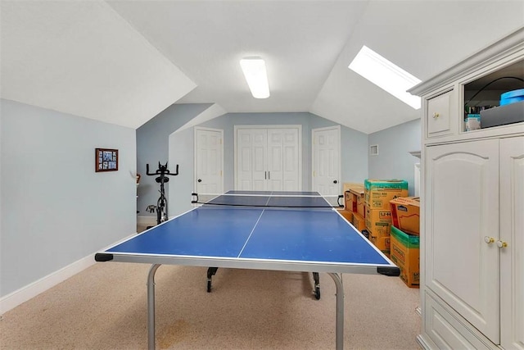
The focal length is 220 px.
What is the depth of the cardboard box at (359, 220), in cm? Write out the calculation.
Edge pixels: (357, 213), (360, 231)
Real size ~ 30.4 cm
Apparent size = sqrt((360 - 357)**2 + (231 - 213)**2) = 18 px
Distance from the camera = focal length * real size / apparent size = 220 * 30.4 / 18 = 371.6 cm
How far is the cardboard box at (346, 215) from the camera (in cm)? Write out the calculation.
Edge pixels: (337, 209), (352, 222)
Real size ~ 36.3 cm
Apparent size = sqrt((352 - 337)**2 + (222 - 209)**2) = 20 px
Distance from the camera = focal length * real size / apparent size = 220 * 36.3 / 20 = 399.3 cm
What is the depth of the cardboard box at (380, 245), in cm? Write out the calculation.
Edge pixels: (387, 236), (387, 257)
Real size ~ 27.5 cm
Apparent size = 257 - 236 = 21 px
Distance from the camera = focal length * real size / apparent size = 220 * 27.5 / 21 = 288.1 cm
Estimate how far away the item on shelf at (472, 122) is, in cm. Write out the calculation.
Edge pixels: (472, 113), (472, 130)
Real size ~ 9.6 cm
Apparent size = 130 - 113 = 17 px
Distance from the camera = focal length * real size / apparent size = 220 * 9.6 / 17 = 124.2 cm
